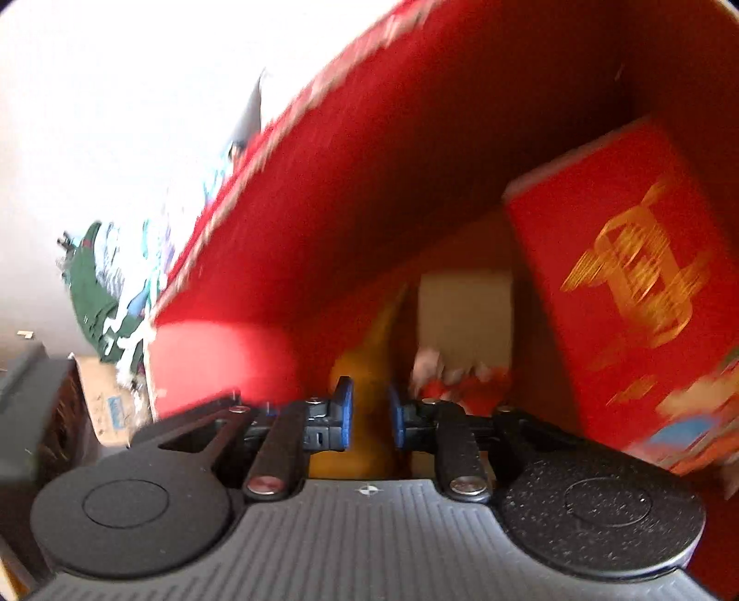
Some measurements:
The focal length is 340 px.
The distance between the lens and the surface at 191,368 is 0.205m.
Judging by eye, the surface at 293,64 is 0.348m from the camera.
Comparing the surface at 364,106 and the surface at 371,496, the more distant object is the surface at 364,106.
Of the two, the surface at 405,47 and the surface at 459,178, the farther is the surface at 459,178.
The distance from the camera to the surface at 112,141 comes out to 0.442m.
